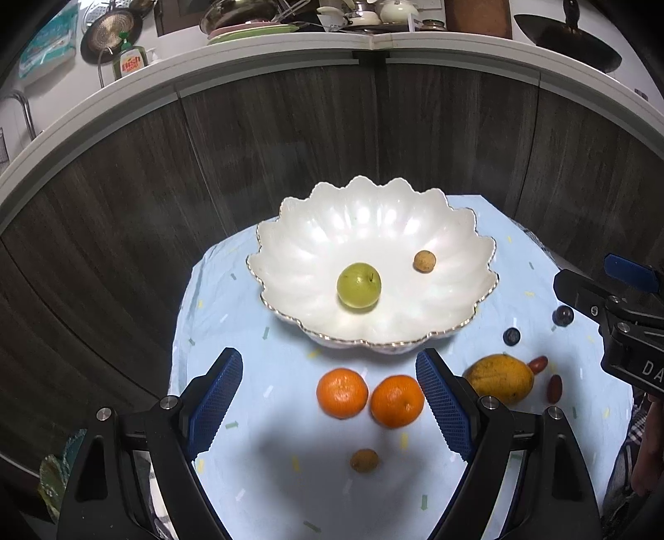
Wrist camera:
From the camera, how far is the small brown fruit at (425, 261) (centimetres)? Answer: around 30 centimetres
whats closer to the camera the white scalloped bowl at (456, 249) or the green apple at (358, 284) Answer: the green apple
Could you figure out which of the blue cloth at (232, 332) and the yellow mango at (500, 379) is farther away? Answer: the blue cloth
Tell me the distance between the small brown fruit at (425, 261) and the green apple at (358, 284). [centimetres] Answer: around 11 centimetres
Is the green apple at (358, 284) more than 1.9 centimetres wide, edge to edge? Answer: yes
